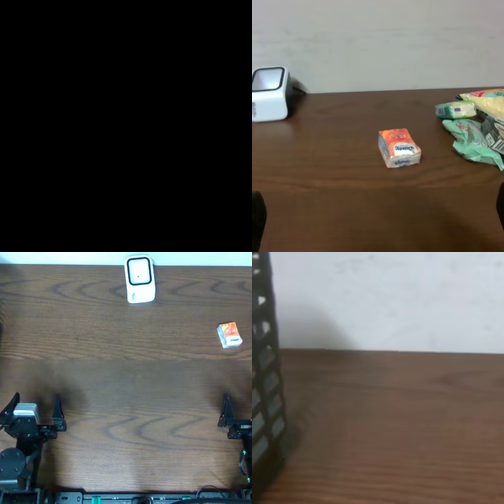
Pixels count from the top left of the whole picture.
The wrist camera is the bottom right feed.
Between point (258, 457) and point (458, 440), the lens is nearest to point (258, 457).
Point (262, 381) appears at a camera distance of 332mm.
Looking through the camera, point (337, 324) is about 629mm away.
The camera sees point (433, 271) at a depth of 553mm.
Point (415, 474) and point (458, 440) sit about 71mm from each other.
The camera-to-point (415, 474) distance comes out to 360mm.
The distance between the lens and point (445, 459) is 373mm.
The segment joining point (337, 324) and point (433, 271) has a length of 175mm.
